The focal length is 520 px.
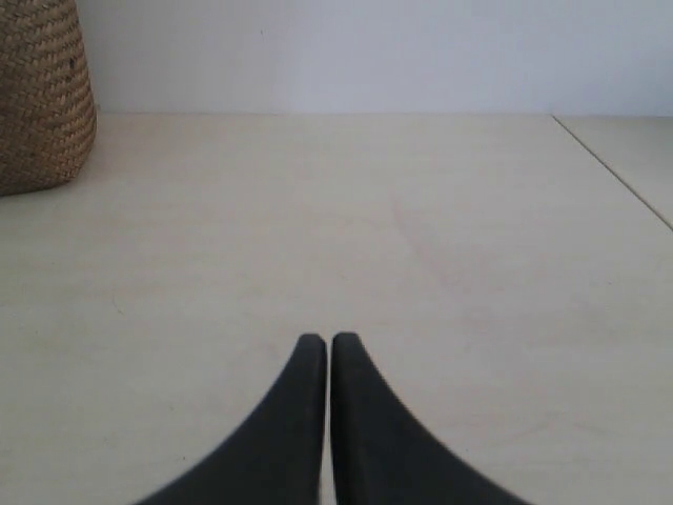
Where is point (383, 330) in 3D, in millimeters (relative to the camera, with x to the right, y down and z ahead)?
(34, 71, 365)

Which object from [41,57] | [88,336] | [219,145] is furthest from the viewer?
[219,145]

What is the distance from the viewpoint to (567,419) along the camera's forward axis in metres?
0.31

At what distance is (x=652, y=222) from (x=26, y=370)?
1.738ft

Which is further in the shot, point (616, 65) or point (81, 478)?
point (616, 65)

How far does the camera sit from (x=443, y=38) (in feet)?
2.05

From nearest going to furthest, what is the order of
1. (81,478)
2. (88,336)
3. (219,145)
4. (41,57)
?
(81,478)
(88,336)
(41,57)
(219,145)

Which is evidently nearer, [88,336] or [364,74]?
[88,336]

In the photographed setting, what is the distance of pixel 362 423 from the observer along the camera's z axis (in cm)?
7.9

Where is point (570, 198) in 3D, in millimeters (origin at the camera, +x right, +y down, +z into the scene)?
(237, -32, 526)

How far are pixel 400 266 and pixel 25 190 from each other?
352 millimetres

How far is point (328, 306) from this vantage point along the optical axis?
38.3 centimetres

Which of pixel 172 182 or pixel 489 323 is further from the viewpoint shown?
pixel 172 182

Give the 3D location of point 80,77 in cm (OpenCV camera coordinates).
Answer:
(-24.1, -14.5, 49.5)

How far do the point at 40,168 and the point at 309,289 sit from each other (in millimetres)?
276

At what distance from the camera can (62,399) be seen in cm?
30.9

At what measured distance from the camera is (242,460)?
0.223ft

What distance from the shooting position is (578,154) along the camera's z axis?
610mm

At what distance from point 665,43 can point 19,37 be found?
0.71 metres

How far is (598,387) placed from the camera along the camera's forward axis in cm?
33.4

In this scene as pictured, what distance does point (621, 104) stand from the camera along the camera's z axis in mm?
705

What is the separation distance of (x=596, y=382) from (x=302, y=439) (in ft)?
1.06

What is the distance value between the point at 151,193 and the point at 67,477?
0.28 meters
